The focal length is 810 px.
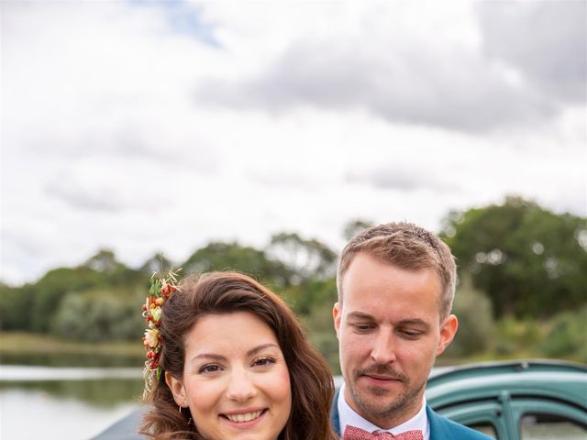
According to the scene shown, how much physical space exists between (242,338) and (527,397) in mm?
1794

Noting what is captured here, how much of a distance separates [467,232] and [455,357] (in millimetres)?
17898

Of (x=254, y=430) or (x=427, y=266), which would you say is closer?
(x=254, y=430)

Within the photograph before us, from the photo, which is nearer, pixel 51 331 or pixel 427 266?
pixel 427 266

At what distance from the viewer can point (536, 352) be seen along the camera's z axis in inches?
1198

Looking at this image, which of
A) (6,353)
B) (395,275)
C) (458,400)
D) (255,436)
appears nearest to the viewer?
(255,436)

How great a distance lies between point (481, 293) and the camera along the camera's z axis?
37375mm

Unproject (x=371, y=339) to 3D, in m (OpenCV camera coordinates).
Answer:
(0.28, 0.43, 2.91)

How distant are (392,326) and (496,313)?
162 ft

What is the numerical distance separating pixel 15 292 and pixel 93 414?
151ft

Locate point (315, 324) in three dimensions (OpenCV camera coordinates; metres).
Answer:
(0.93, 4.32, 33.84)

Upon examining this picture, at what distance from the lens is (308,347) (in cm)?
278

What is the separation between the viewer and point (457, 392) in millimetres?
3674

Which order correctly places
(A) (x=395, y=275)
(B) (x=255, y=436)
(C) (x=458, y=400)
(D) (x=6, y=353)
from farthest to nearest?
(D) (x=6, y=353) → (C) (x=458, y=400) → (A) (x=395, y=275) → (B) (x=255, y=436)

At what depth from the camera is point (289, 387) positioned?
2.58m

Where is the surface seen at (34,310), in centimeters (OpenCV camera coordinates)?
(-1889, 659, 5941)

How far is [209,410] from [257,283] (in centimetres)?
45

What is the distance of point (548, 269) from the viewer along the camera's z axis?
163ft

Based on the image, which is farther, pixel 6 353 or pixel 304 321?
pixel 6 353

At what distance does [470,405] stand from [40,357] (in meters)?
52.9

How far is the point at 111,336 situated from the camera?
169ft

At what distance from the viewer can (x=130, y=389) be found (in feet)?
89.9

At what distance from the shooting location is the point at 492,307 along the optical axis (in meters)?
48.5
